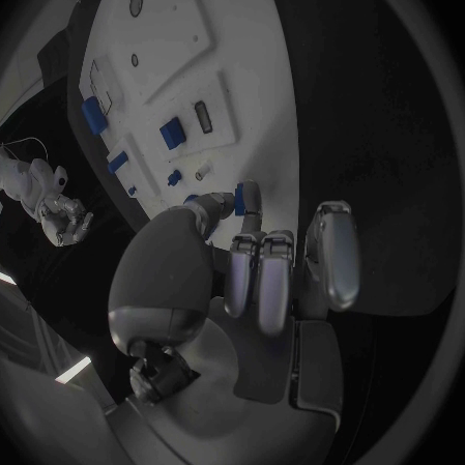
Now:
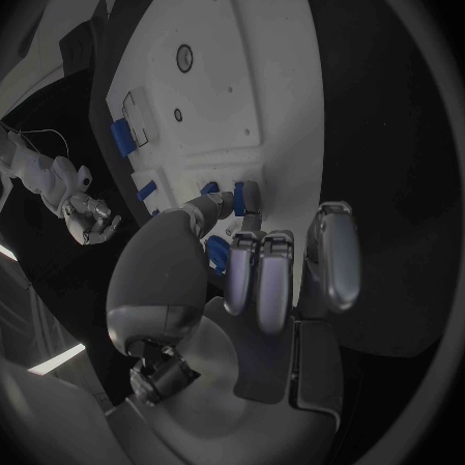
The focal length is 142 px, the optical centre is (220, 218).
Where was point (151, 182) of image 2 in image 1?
[122, 153]
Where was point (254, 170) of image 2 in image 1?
[209, 77]
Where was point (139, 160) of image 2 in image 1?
[111, 137]
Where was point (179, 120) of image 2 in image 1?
[136, 65]
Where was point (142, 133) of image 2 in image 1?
[106, 96]
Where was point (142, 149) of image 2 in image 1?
[111, 120]
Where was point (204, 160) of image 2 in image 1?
[164, 98]
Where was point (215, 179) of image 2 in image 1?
[175, 112]
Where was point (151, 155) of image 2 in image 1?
[120, 124]
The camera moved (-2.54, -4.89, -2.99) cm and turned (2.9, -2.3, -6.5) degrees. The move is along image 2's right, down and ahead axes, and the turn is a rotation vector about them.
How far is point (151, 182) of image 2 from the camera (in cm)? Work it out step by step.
Match in image 1: (122, 153)
Lens distortion: too large to triangulate
Estimated depth ≈ 25.1 cm
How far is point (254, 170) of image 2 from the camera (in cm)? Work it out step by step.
Match in image 1: (209, 77)
Lens distortion: too large to triangulate
Estimated depth ≈ 12.4 cm
